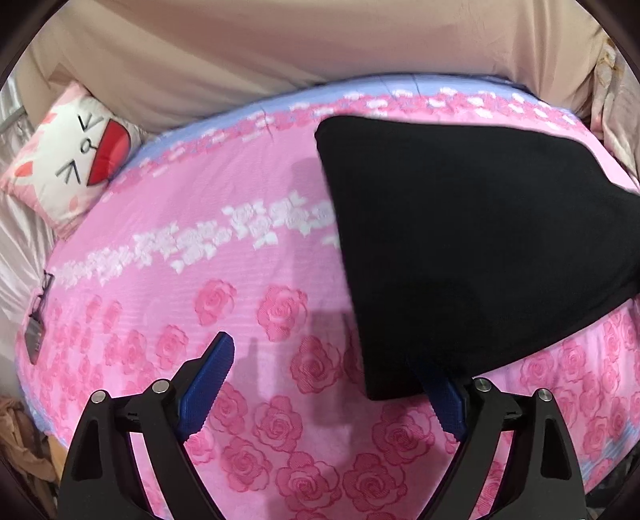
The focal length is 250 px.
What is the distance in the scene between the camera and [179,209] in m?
0.260

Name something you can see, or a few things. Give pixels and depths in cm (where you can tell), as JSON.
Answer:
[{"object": "black pants", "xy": [460, 248], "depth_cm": 14.2}, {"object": "cord", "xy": [36, 320]}, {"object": "white cat-face pillow", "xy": [72, 160]}, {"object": "pink rose bedspread", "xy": [240, 240], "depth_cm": 20.3}]

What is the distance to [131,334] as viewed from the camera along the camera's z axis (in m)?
0.167

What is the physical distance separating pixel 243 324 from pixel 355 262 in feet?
0.276

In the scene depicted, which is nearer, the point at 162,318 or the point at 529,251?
the point at 529,251

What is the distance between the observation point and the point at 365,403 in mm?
115

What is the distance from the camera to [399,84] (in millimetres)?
378

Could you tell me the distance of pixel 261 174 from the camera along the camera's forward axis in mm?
261

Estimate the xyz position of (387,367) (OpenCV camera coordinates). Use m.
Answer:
(0.033, 0.051, 0.118)

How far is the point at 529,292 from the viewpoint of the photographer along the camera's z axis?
115 mm

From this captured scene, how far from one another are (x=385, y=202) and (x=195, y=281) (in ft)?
0.535

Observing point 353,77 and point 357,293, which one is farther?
point 353,77

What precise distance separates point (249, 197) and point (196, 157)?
213mm

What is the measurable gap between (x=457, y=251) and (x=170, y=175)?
1.375ft

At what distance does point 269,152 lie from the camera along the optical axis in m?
0.289

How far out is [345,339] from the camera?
0.137m

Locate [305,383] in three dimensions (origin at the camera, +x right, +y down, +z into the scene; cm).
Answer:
(-0.9, 6.4, 12.7)

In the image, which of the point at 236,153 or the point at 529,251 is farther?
the point at 236,153
